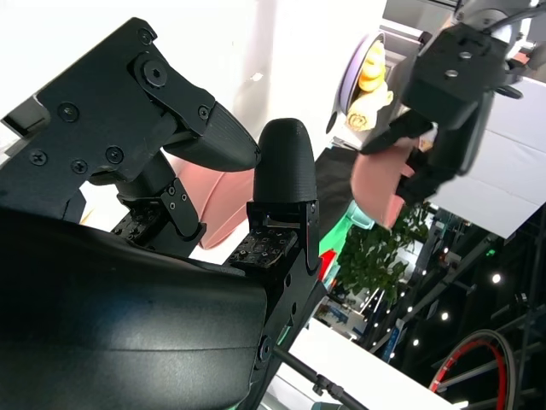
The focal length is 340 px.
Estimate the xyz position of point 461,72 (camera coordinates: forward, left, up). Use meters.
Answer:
(0.226, -0.126, 0.092)

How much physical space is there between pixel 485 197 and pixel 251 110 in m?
2.143

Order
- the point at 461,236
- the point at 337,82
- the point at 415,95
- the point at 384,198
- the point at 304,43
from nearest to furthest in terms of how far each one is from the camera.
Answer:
the point at 415,95, the point at 384,198, the point at 304,43, the point at 337,82, the point at 461,236

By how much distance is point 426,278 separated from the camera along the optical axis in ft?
14.931

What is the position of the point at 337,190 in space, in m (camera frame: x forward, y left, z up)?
(1.073, -0.197, 0.053)

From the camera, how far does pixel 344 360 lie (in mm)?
1912

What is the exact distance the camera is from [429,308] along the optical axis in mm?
4601

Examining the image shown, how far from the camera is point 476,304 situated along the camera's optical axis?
4.110 metres

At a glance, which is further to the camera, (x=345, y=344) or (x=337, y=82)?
(x=345, y=344)

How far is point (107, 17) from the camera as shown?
20.4cm

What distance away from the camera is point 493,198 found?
2.073 metres

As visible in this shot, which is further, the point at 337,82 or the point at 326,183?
the point at 326,183

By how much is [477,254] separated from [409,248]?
1.105 meters

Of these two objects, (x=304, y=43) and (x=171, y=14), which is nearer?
(x=171, y=14)

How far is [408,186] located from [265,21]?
0.240 metres

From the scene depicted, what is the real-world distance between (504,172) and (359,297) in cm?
282.4

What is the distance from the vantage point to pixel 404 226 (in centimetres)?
368.1

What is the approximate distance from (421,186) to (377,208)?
0.058m

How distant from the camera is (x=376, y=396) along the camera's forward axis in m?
1.792

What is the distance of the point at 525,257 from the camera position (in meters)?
3.774

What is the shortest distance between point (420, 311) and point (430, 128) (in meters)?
4.914

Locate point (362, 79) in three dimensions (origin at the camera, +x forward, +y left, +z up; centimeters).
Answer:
(69.4, -18.0, 26.4)

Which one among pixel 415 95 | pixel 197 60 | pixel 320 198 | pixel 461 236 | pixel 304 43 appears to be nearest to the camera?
pixel 415 95
